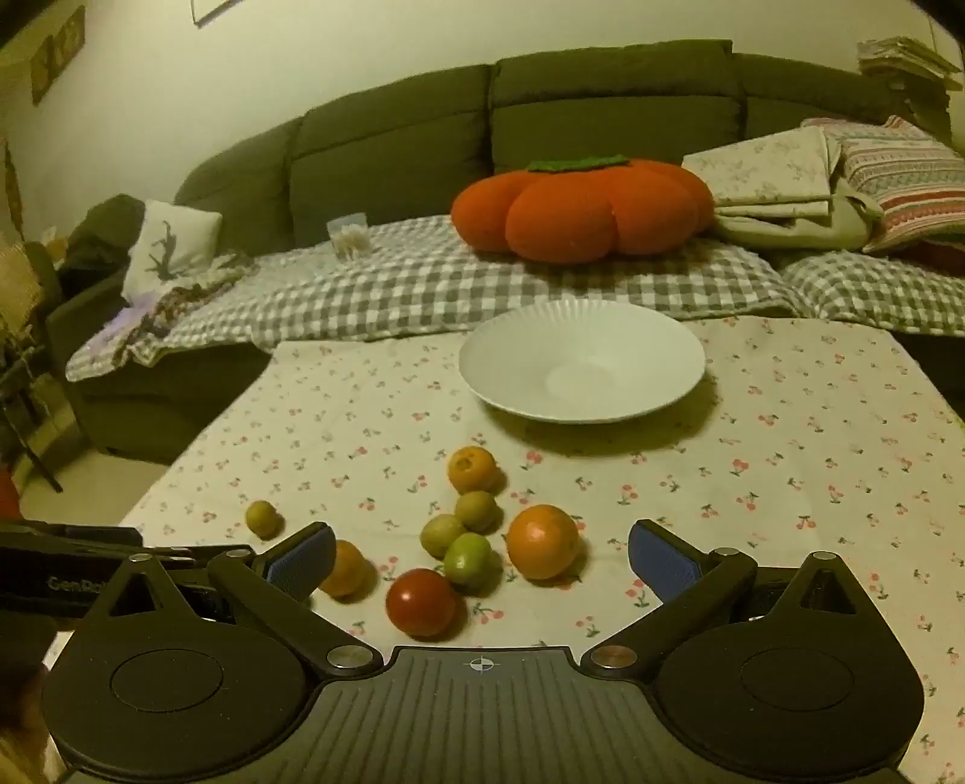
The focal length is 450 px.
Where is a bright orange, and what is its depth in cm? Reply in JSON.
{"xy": [541, 541], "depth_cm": 23.1}
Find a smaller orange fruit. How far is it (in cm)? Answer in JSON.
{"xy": [472, 469], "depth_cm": 30.0}
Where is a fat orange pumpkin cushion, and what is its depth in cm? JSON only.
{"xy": [579, 208], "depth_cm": 45.6}
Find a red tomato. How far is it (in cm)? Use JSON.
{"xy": [421, 602], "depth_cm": 21.5}
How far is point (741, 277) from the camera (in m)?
0.458
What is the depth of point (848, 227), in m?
0.447
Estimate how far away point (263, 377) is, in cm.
55.0
